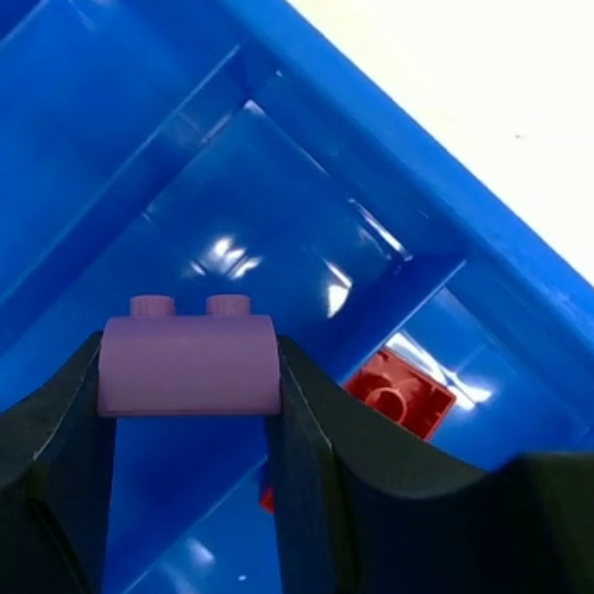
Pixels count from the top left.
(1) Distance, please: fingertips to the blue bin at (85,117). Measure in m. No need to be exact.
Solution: 0.12 meters.
